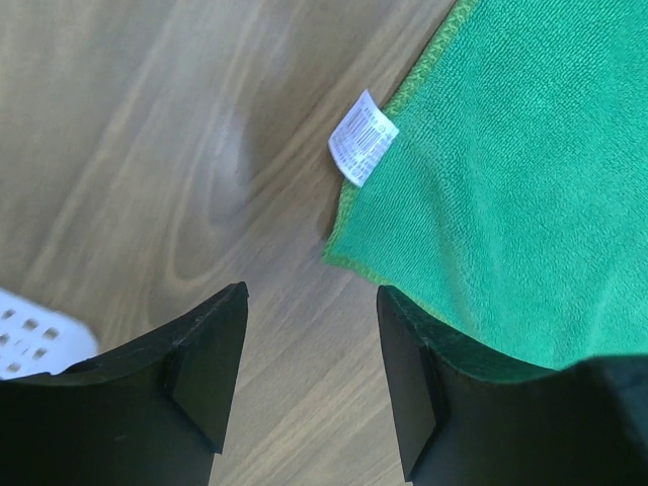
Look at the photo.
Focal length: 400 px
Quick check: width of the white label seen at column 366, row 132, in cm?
2.0
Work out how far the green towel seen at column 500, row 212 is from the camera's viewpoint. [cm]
16.3
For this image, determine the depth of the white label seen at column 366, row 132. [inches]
5.7
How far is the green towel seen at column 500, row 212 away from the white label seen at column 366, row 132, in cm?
6.6
